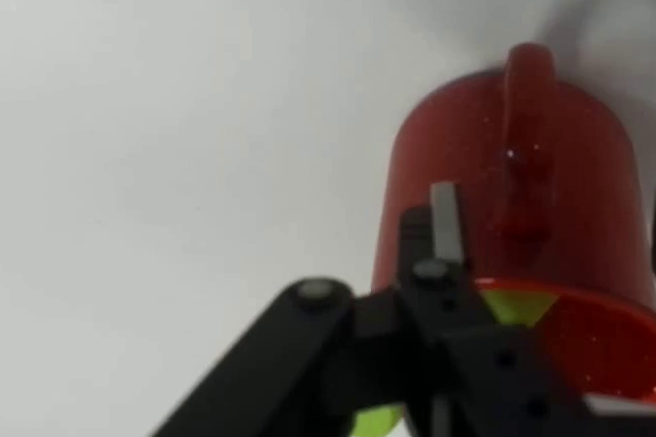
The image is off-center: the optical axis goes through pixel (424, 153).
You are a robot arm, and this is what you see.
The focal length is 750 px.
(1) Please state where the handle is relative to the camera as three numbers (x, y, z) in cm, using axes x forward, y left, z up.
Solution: (18.2, -2.5, -1.6)
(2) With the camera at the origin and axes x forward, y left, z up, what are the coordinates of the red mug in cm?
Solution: (18.9, -2.2, 0.5)
